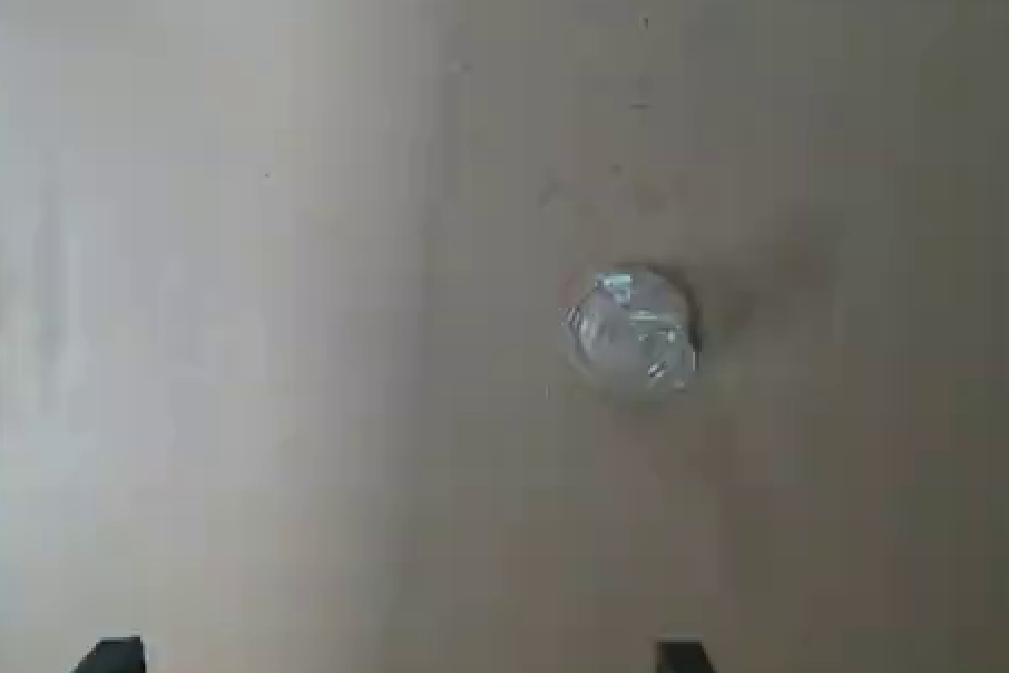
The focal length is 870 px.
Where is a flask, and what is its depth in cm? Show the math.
Location: (631, 328)
Edge pixels: (616, 269), (655, 394)
Apparent size = sqrt((655 - 616)**2 + (394 - 269)**2) = 131 px
Physical size ~ 9.2 cm
Depth = focal length * physical size / apparent size = 870 * 9.2 / 131 = 61.1 cm
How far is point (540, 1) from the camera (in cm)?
57.3
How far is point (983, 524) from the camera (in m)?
0.604
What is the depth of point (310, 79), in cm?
58.7
